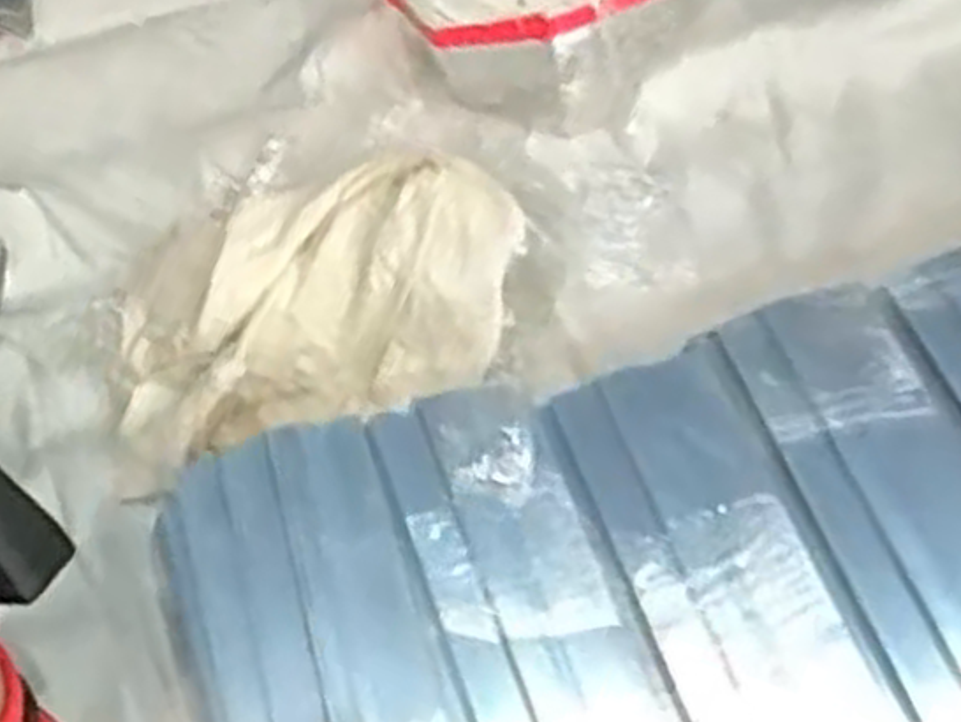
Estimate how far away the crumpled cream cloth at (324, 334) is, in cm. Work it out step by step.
Opposite edges: (118, 357), (528, 234)
True span ≈ 20.3 cm
Apparent span = √((528 − 118)² + (357 − 234)²) = 428 px
Focal length ≈ 1330 px
Distance = focal length × true span ÷ apparent span = 1330 × 20.3 ÷ 428 = 63.1 cm
